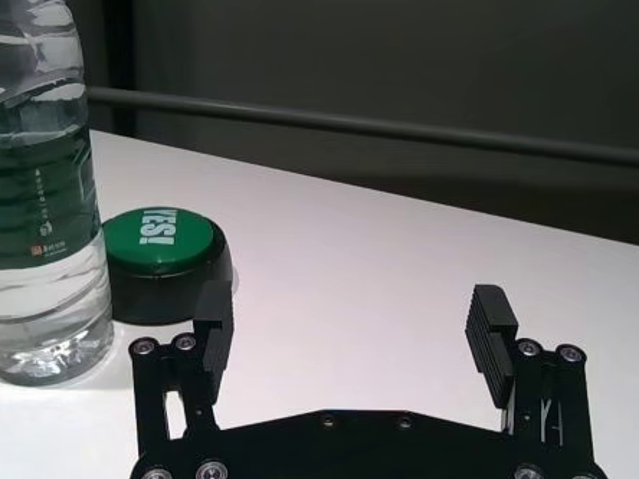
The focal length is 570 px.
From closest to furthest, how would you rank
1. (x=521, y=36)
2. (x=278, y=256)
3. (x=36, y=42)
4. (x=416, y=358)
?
1. (x=36, y=42)
2. (x=416, y=358)
3. (x=278, y=256)
4. (x=521, y=36)

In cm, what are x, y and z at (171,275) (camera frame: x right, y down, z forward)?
(-7.1, 1.7, 27.4)

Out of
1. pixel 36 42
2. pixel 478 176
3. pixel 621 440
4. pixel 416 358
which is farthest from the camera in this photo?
pixel 478 176

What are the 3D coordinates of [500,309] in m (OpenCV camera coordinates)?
(0.050, 0.020, 0.158)

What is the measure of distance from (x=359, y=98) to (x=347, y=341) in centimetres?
70.3

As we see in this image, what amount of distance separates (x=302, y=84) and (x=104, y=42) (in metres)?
0.346

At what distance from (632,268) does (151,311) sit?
324 mm

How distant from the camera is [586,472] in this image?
0.107 m

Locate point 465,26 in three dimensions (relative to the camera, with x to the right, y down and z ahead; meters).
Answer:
(0.221, -0.323, 0.852)

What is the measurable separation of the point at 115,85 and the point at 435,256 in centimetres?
81.1

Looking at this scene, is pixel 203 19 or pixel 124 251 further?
pixel 203 19

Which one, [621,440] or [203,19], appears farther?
[203,19]

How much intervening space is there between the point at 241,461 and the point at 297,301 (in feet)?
0.706

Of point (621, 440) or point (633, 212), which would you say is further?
point (633, 212)

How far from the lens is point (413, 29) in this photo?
34.09 inches

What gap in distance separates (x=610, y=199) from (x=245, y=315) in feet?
2.805

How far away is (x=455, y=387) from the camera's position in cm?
27.7

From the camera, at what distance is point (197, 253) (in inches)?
11.17

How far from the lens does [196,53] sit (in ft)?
3.092

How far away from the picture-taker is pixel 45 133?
18.7cm

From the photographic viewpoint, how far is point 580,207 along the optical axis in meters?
0.984

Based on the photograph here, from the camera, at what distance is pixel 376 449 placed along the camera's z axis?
0.355ft

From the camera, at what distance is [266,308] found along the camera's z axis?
1.025ft
